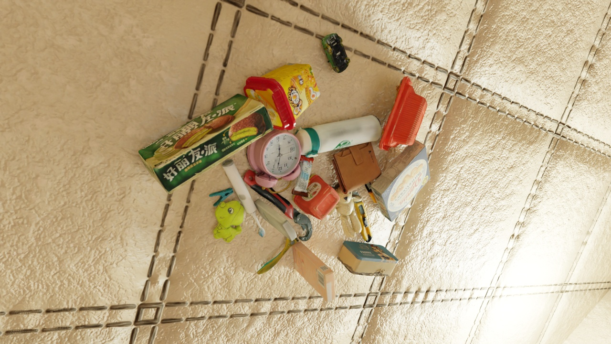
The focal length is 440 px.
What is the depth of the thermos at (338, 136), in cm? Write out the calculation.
Opposite edges: (299, 143), (381, 127)
Physical span across the line of sight ≈ 19.9 cm
Span in the image = √((381 - 299)² + (143 - 127)²) = 84 px
Depth = focal length × physical span / span in the image = 440 × 19.9 / 84 = 104.2 cm
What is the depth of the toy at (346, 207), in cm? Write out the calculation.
Opposite edges: (337, 183), (353, 237)
Physical span across the line of sight ≈ 14.7 cm
Span in the image = √((353 - 337)² + (237 - 183)²) = 56 px
Depth = focal length × physical span / span in the image = 440 × 14.7 / 56 = 115.5 cm
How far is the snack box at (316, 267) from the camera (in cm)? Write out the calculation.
Opposite edges: (291, 246), (334, 291)
Physical span across the line of sight ≈ 15.6 cm
Span in the image = √((334 - 291)² + (291 - 246)²) = 62 px
Depth = focal length × physical span / span in the image = 440 × 15.6 / 62 = 110.7 cm
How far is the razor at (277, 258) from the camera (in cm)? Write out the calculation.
Opposite edges: (296, 237), (261, 274)
Physical span across the line of sight ≈ 12.7 cm
Span in the image = √((296 - 261)² + (274 - 237)²) = 51 px
Depth = focal length × physical span / span in the image = 440 × 12.7 / 51 = 109.6 cm
